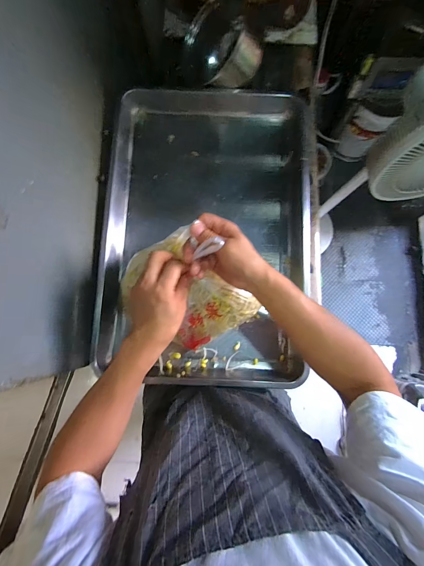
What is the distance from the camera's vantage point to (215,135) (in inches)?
23.79

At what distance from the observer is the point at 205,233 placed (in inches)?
14.56

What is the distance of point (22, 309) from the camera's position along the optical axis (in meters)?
0.366

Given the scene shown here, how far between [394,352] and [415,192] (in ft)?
3.389

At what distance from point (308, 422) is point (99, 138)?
5.061 feet

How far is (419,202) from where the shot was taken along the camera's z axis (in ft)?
4.880

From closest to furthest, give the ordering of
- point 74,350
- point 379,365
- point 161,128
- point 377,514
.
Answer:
point 377,514 → point 379,365 → point 74,350 → point 161,128

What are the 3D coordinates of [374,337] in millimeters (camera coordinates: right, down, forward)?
(896, 301, 1527)

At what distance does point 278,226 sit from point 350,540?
0.487 m

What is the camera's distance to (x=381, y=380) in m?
0.352

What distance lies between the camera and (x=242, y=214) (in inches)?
23.18

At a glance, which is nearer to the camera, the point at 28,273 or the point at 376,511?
the point at 376,511

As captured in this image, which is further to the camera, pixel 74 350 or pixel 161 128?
pixel 161 128

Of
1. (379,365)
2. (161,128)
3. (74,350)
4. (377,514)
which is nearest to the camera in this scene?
(377,514)

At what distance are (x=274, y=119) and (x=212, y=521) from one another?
696 mm

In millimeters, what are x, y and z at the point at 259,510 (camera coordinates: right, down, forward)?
(41, 196, 240)

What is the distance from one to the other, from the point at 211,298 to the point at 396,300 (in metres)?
1.500

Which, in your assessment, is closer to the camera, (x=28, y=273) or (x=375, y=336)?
(x=28, y=273)

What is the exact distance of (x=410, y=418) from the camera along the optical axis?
1.051 feet

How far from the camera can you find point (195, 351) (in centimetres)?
53.9

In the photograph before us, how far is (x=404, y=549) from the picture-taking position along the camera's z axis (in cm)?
20.2

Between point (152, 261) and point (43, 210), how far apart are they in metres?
0.178

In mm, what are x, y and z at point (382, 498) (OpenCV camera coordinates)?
(148, 187, 241)
